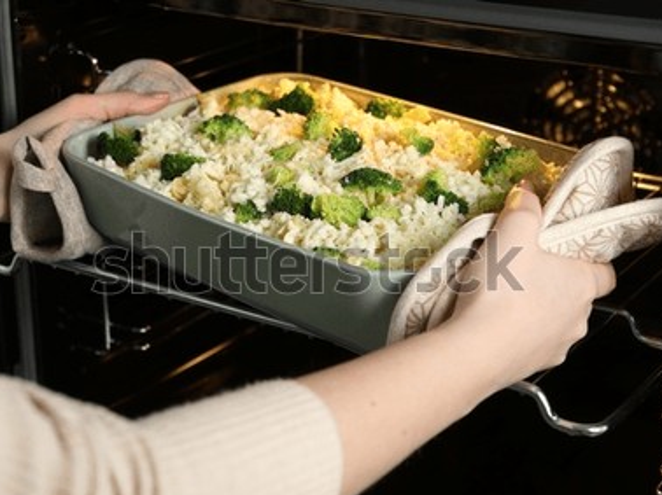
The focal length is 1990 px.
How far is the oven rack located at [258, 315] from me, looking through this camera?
Close to 1.24m.
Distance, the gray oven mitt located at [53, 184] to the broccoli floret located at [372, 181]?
About 0.21m.
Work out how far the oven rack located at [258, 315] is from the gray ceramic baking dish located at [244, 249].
I'd say 0.06m.
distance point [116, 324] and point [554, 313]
They're about 0.50m apart.
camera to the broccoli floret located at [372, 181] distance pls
It's about 1.24m away.
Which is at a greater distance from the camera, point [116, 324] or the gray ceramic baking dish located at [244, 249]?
Looks like point [116, 324].
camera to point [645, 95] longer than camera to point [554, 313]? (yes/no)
Yes
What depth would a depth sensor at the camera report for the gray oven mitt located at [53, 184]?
Approximately 1.28m.
